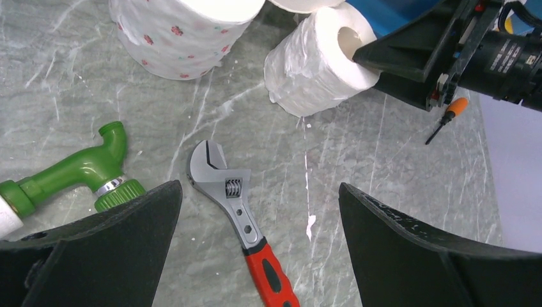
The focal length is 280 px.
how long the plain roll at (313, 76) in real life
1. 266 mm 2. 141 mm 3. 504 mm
2. 141 mm
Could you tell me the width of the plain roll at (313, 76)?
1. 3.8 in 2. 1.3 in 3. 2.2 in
1. 3.8 in
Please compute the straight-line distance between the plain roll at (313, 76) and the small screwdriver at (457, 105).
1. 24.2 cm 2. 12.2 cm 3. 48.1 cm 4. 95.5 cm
3. 48.1 cm
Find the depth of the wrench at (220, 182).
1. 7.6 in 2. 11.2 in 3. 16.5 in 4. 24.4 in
2. 11.2 in
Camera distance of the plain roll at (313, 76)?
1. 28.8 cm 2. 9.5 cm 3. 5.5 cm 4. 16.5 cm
1. 28.8 cm
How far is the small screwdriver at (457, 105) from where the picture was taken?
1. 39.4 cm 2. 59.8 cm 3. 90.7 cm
2. 59.8 cm
